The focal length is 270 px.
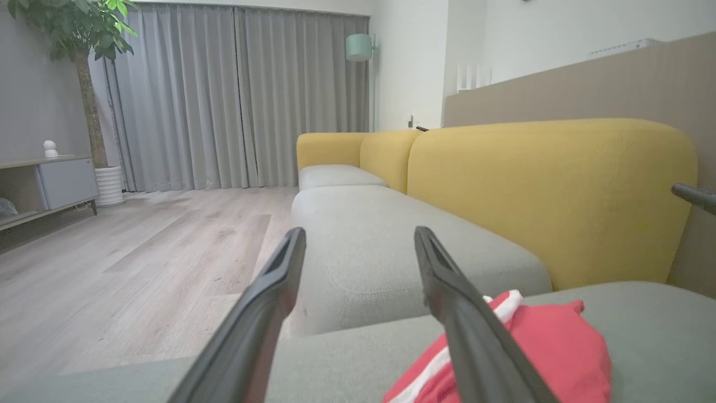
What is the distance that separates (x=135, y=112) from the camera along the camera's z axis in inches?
115.40

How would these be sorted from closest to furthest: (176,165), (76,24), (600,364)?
(600,364) → (76,24) → (176,165)

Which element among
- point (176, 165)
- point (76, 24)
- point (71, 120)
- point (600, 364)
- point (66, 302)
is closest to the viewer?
point (600, 364)

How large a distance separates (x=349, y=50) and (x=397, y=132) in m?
1.55

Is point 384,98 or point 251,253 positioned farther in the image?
point 384,98

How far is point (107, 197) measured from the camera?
241.1cm

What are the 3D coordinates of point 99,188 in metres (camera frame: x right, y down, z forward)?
(-2.304, -0.229, 2.351)

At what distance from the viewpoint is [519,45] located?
1.45 meters

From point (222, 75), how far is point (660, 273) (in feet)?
12.28

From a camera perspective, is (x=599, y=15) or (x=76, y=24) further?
(x=76, y=24)

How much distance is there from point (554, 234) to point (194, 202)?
2.83 meters

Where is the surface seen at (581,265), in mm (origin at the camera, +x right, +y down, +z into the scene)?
(530, 123, 634)

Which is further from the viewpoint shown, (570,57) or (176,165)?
(176,165)

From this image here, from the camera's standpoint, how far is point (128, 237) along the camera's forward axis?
171.7 cm

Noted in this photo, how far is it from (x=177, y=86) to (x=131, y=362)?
318.8 centimetres

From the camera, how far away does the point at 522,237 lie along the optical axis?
78.6 cm

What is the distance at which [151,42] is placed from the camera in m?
2.81

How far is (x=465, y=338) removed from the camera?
2.59 inches

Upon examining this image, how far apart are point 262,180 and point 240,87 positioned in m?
1.10

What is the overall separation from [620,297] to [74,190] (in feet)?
9.72

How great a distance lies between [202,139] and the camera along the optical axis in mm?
3163

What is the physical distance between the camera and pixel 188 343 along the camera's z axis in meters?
0.84

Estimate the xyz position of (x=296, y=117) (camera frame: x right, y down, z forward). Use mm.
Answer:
(-760, -1179, 3343)
